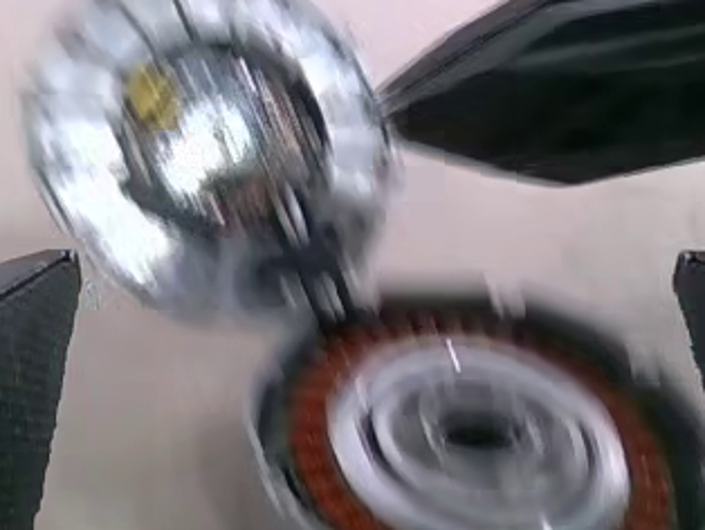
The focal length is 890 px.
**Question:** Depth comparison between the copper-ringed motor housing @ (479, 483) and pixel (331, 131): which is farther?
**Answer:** Pixel (331, 131) is the more distant one.

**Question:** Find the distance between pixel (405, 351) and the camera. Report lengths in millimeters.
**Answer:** 203 millimeters.

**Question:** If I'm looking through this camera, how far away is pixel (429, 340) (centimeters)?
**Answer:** Looks like 21 centimeters.

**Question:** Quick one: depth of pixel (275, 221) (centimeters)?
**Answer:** It's about 21 centimeters away.

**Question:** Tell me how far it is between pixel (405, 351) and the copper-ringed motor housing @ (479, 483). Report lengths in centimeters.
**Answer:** My estimate is 4 centimeters.

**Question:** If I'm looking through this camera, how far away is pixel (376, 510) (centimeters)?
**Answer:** 16 centimeters from the camera.

